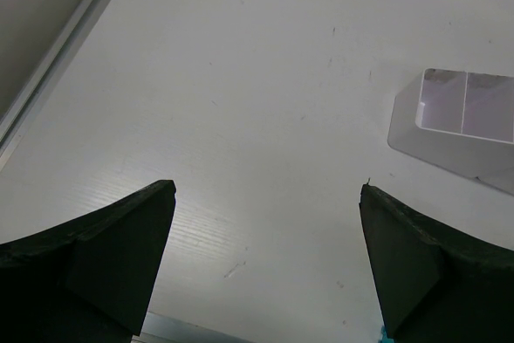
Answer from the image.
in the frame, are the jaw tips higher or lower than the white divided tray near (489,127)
The jaw tips are lower in the frame.
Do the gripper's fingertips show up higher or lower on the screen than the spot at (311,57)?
In the image, the gripper's fingertips appear lower than the spot at (311,57).
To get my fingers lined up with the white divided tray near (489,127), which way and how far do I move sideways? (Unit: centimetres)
That's 26.7 cm right.
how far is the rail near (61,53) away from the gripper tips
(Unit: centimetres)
roughly 39.3 cm
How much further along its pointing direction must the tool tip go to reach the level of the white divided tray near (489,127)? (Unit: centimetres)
21.5 cm or so.
